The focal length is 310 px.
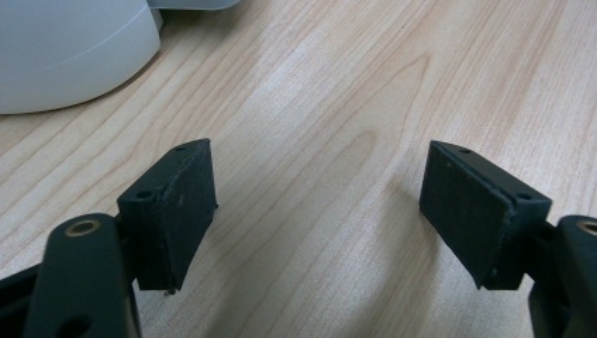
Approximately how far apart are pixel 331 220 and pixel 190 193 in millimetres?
49

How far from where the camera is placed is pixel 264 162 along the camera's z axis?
0.11 metres

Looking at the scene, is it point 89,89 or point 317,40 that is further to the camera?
point 317,40

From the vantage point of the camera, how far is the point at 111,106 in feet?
0.39

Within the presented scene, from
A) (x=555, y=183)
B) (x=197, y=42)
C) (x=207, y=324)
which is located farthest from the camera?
(x=197, y=42)

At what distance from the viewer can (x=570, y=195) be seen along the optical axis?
0.11 meters

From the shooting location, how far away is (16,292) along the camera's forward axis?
0.05 meters

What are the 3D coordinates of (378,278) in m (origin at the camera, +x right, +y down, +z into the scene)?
(0.025, 0.034, 0.094)

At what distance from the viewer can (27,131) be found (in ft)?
0.37

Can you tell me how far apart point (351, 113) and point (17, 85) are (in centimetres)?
11.6

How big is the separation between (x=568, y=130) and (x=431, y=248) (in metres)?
0.08

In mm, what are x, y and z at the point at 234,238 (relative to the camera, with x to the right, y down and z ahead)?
(-20, 23, 99)

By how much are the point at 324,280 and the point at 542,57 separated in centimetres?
13.7

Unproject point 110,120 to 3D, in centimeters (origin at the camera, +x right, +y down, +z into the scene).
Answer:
(-7.2, -1.8, 11.7)

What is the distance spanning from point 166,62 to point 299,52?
5.7cm

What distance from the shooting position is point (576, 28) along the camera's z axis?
0.465 feet

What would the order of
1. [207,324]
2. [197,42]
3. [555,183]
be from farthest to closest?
[197,42], [555,183], [207,324]

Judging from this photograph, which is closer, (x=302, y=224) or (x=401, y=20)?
(x=302, y=224)

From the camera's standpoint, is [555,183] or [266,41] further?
[266,41]

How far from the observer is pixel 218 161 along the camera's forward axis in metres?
0.11

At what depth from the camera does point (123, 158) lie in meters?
0.11

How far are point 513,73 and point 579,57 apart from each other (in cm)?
3.4

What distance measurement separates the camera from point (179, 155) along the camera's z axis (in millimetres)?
73
